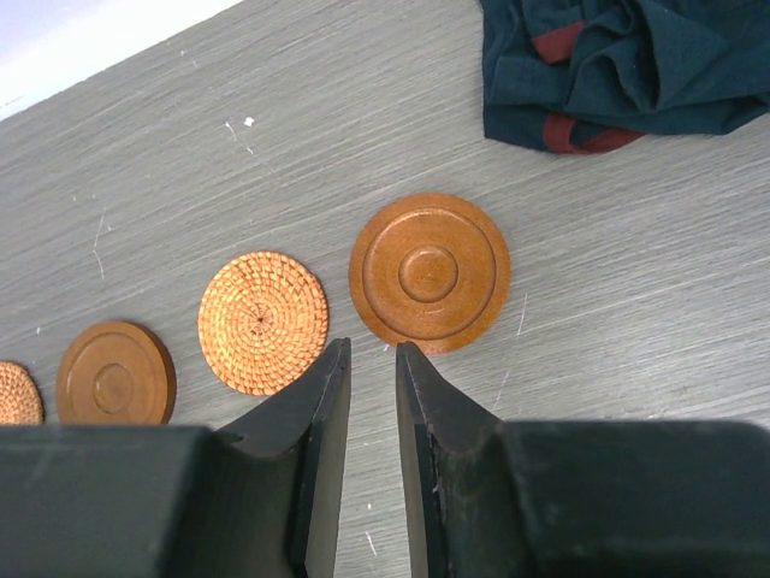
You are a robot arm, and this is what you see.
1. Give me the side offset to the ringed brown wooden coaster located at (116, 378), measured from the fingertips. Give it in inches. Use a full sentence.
Centering the tool tip on the ringed brown wooden coaster located at (116, 378) calls for a sideways translation of 8.2in to the left.
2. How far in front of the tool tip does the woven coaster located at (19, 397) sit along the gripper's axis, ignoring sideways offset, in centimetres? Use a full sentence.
The remaining forward travel before the fingers are even with the woven coaster located at (19, 397) is 10.8cm.
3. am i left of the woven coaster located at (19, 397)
No
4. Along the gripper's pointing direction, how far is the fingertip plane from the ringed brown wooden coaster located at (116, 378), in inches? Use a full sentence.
The approach depth from the fingertips to the ringed brown wooden coaster located at (116, 378) is about 4.3in.
